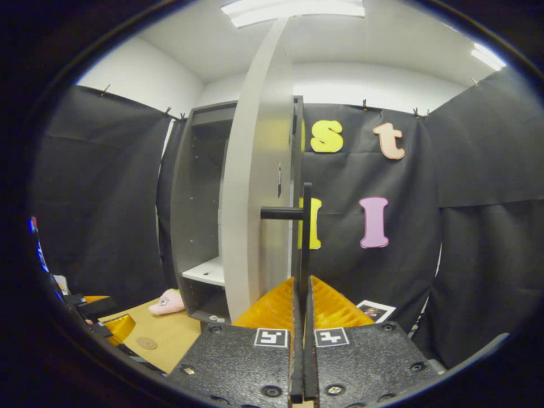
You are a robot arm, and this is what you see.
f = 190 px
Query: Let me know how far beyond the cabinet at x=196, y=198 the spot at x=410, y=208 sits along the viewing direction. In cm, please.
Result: 17.4 cm.
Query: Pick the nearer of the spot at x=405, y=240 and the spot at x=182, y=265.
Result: The spot at x=182, y=265.
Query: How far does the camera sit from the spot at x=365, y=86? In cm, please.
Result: 92.8 cm.
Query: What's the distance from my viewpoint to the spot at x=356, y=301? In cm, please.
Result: 76.7 cm.
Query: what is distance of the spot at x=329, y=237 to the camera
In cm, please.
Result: 84.6 cm.
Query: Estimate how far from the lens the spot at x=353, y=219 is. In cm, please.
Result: 83.4 cm.
